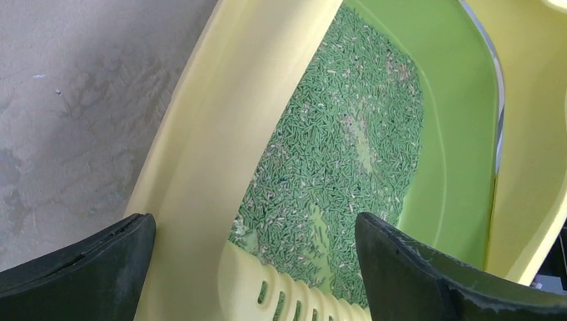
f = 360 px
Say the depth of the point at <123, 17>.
~23.7 centimeters

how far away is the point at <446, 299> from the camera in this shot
~7.5 centimeters

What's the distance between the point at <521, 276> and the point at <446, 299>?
~22.7 centimeters

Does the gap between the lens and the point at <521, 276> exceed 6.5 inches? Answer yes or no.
Yes

